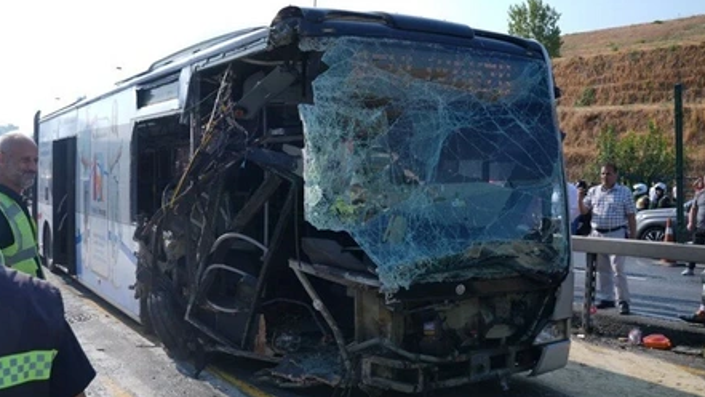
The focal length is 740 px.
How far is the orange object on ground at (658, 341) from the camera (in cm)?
772.3
